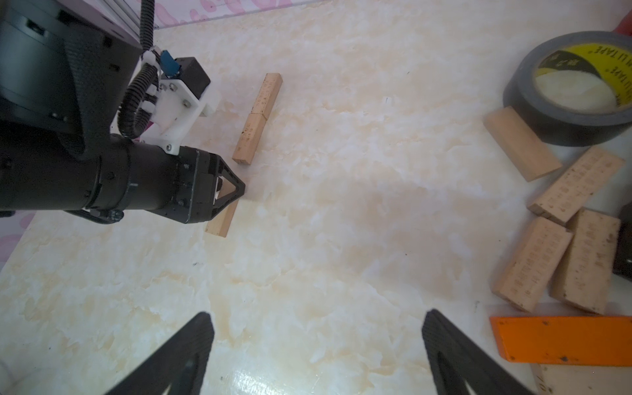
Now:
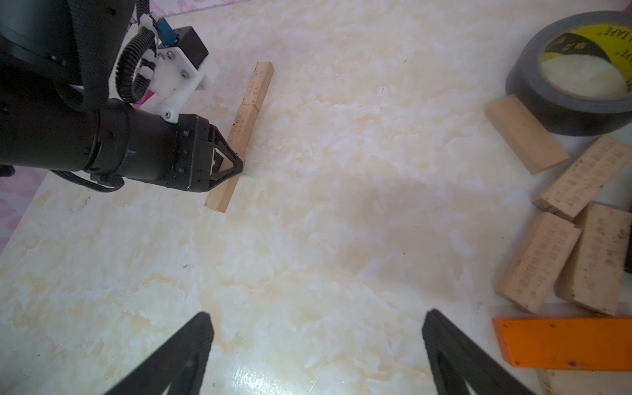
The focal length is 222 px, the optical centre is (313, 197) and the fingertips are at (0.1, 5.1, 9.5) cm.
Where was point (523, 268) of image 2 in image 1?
[518, 269]
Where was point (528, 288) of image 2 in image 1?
[522, 288]
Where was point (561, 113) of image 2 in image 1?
[554, 124]
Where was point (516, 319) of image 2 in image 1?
[511, 317]
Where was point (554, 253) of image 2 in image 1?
[547, 256]
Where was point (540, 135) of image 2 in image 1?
[535, 145]
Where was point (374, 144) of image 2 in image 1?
[378, 150]
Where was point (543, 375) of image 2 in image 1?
[537, 369]
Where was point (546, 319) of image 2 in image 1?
[540, 317]
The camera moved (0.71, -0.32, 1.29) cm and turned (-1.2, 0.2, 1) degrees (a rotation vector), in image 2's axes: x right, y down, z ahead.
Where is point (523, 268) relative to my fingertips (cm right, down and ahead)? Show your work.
Match in image 1: (518, 269)
Lens distortion: small
Without the rotation = (518, 269) rotated by (1.2, -0.2, -1) degrees = (516, 260)
Disparity in y = 260 − 268 = -8 px, too small to triangulate
Depth ≈ 17.8 cm
Right of the camera ≈ 16.9 cm
Down from the camera ≈ 5.3 cm
Offset = (right, down, depth) − fingertips = (16.9, 5.3, 17.8) − (0.1, 5.1, 9.5) = (16.8, 0.2, 8.3) cm
Between the fingers? no
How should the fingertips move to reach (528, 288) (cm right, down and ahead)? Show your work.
Match in image 1: (522, 288)
Lens distortion: small
Without the rotation = (522, 288) rotated by (1.2, -0.2, -1) degrees = (520, 279)
Disparity in y = 279 − 288 = -9 px, too small to triangulate
Depth ≈ 17.4 cm
Right of the camera ≈ 16.9 cm
Down from the camera ≈ 6.7 cm
Offset = (right, down, depth) − fingertips = (16.9, 6.7, 17.4) − (0.1, 5.1, 9.5) = (16.8, 1.6, 7.9) cm
Between the fingers? no
